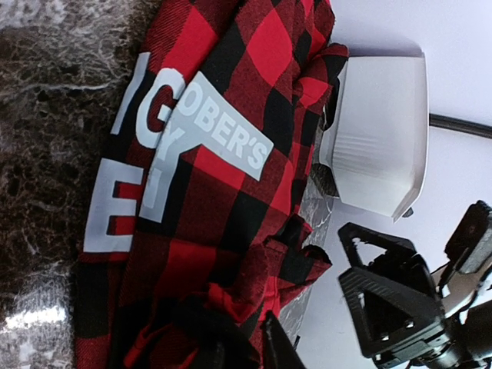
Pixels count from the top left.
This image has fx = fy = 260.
what in-plane offset gets the end effector aligned with the flannel @ 260,64 in the wrist cam view
(in millimetres) A rough figure will do.
10 millimeters right and 93 millimeters up should do it.

How much reach is still needed along the approach axis to get level with the flannel @ 260,64? (in millimetres) A rough figure will do.
I'd say 107 millimeters.

